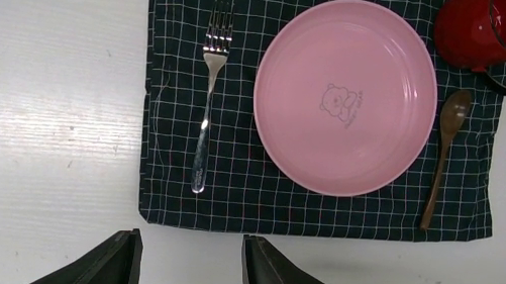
Prompt: Before I do anything, I need to know how wide the plate is. (in inches) Tell me briefly.
Response: The plate has a width of 7.7 in.

Prompt: Between the plate at <344, 87> and the red cup at <482, 22>, how far is it in inches? Tell me briefly.
Response: The distance separating the red cup at <482, 22> and the plate at <344, 87> is roughly 5.2 in.

